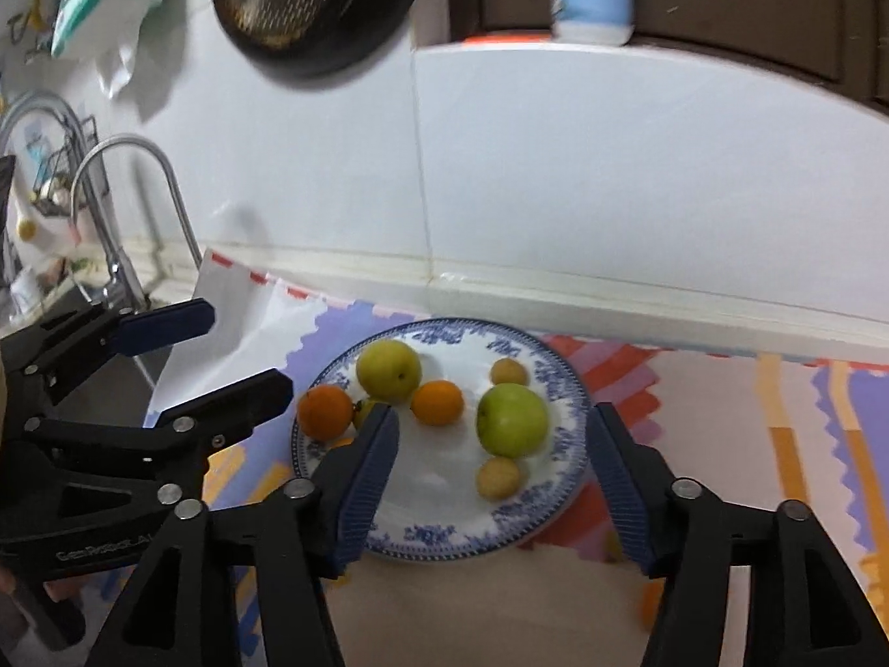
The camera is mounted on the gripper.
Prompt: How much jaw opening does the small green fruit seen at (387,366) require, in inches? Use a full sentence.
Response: The physical width of the small green fruit seen at (387,366) comes out to 1.8 in.

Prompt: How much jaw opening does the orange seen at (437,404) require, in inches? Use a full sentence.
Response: The physical width of the orange seen at (437,404) comes out to 1.4 in.

